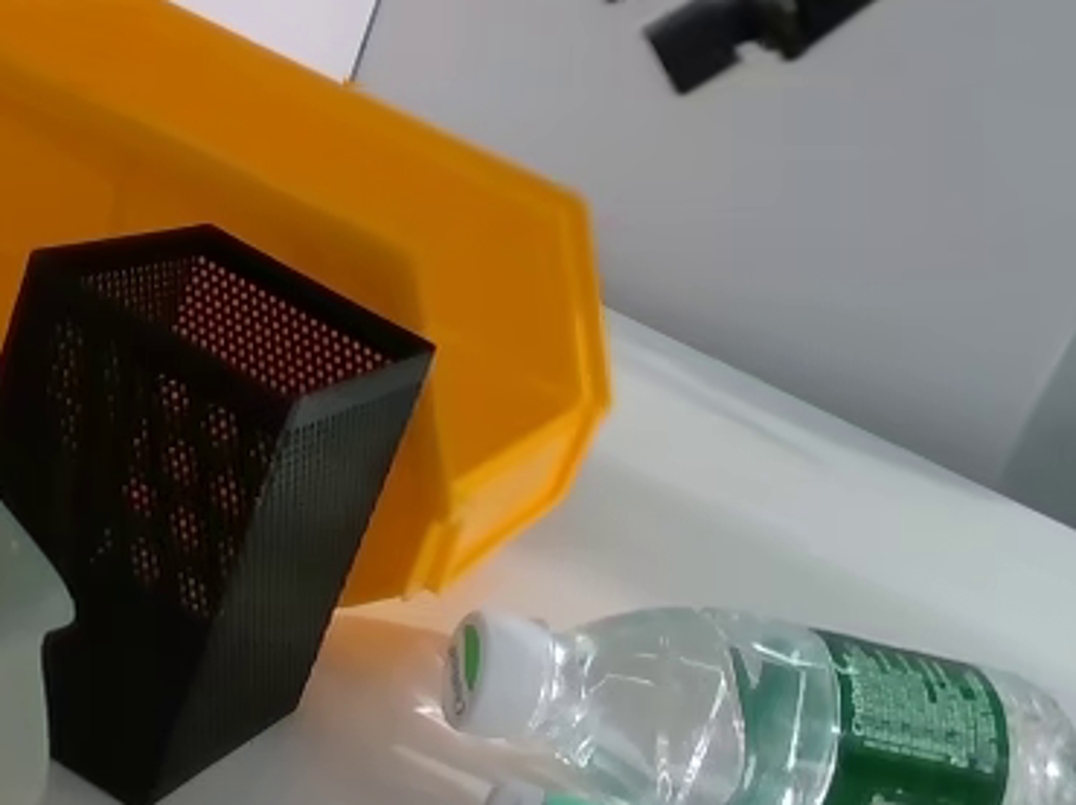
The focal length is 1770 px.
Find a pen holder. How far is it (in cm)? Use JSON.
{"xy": [196, 411], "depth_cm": 37.1}
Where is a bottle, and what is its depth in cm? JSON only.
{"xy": [725, 725], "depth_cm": 45.3}
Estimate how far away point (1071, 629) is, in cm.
73.4
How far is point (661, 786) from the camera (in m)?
0.45
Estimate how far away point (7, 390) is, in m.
0.39
